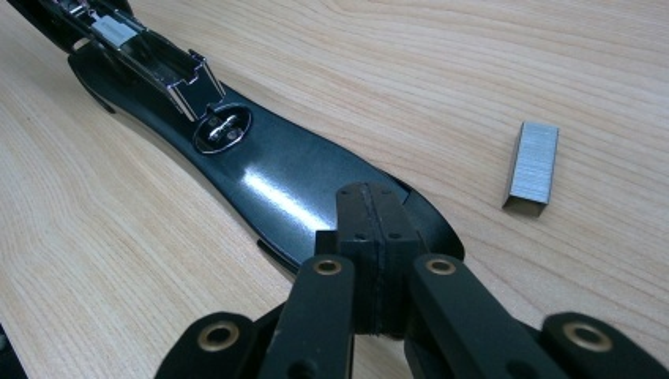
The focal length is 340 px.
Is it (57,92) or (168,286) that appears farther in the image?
(57,92)

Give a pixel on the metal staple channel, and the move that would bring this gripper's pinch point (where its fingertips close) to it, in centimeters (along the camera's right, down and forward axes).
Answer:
[150, 54], offset (-8.6, -6.3, 3.2)

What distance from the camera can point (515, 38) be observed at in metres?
0.171

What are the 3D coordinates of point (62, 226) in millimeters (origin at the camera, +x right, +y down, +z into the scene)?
(-126, 17, 158)

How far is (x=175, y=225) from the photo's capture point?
14.8 cm

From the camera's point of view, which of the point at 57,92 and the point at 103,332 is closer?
the point at 103,332

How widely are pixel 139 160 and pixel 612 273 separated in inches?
7.94

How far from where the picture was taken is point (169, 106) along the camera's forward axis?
159 millimetres

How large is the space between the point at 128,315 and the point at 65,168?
98 mm

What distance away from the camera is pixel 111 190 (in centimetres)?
16.5

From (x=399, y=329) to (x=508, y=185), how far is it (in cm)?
7.6

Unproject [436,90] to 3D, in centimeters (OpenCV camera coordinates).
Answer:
(4.8, -4.7, 16.2)

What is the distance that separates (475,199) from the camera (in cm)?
13.0

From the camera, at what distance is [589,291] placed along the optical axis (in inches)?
4.24

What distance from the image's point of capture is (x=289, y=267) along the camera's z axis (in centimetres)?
12.2

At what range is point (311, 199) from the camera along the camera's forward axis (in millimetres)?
126

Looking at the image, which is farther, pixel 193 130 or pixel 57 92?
pixel 57 92

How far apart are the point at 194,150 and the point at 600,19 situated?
203 mm
